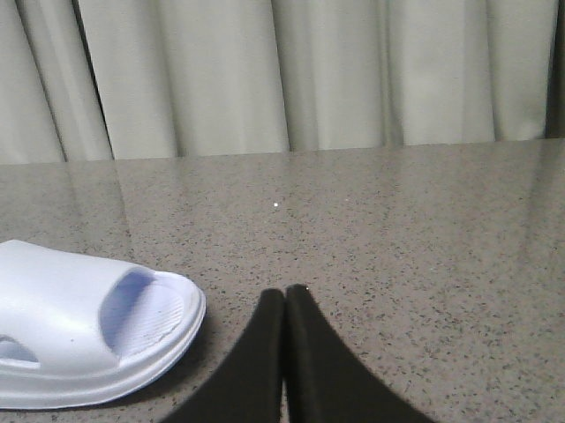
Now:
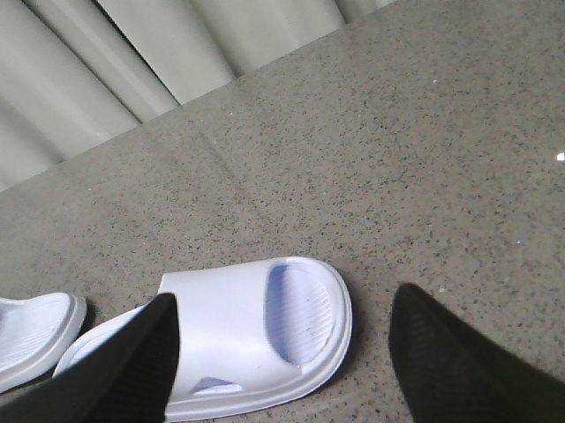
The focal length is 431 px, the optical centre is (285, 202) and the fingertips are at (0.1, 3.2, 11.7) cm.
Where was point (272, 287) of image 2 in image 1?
[125, 292]
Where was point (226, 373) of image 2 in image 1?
[31, 337]
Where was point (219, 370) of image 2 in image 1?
[23, 331]
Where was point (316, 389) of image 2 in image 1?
[125, 397]
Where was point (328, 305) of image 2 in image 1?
[179, 314]
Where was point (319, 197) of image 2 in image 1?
[212, 248]
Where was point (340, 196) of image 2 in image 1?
[232, 252]
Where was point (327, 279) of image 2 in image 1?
[189, 290]
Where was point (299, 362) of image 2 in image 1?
[121, 354]
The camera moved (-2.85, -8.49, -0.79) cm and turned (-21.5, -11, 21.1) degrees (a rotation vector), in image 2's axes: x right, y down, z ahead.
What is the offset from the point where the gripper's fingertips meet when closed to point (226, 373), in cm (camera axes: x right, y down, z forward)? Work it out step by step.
Match in image 1: (31, 337)
Lens distortion: small
With the camera's turn undone = (31, 337) rotated by (21.5, 11, -21.1) degrees = (172, 226)
Shift in y = 226 − 373 = -147 px
Pixels from centre = 226 − 202 = 24 px
Depth = (focal length × move down − pixels from centre × move ahead) ÷ shift = (431 × (-8.49) − 24 × (-0.79)) ÷ (-147) = (-3659.19 − (-18.96)) ÷ (-147) = -3640.23 ÷ (-147) = 24.8 cm
Right of the camera = (x − centre x) × depth ÷ focal length = (226 − 285) × 24.8 ÷ 431 = -3.4 cm
Down from the camera = (y − centre y) × depth ÷ focal length = (373 − 202) × 24.8 ÷ 431 = 9.8 cm
From the fingertips = (right, down, depth) − fingertips = (-3.4, 9.8, 24.8) − (0.1, 3.2, 11.7) = (-3.5, 6.6, 13.1) cm
Would closing now pinch that exact spot? no
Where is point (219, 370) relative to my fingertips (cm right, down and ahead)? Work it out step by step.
Match in image 1: (23, 331)
Lens distortion: small
With the camera's turn undone = (23, 331) rotated by (21.5, 11, -21.1) degrees = (164, 224)
Shift in y = 224 − 370 = -146 px
Pixels from centre = 224 − 202 = 22 px
Depth = (focal length × move down − pixels from centre × move ahead) ÷ shift = (431 × (-8.49) − 22 × (-0.79)) ÷ (-146) = (-3659.19 − (-17.38)) ÷ (-146) = -3641.81 ÷ (-146) = 24.9 cm
Right of the camera = (x − centre x) × depth ÷ focal length = (219 − 285) × 24.9 ÷ 431 = -3.8 cm
Down from the camera = (y − centre y) × depth ÷ focal length = (370 − 202) × 24.9 ÷ 431 = 9.7 cm
From the fingertips = (right, down, depth) − fingertips = (-3.8, 9.7, 24.9) − (0.1, 3.2, 11.7) = (-3.9, 6.5, 13.2) cm
Would closing now pinch that exact spot? no
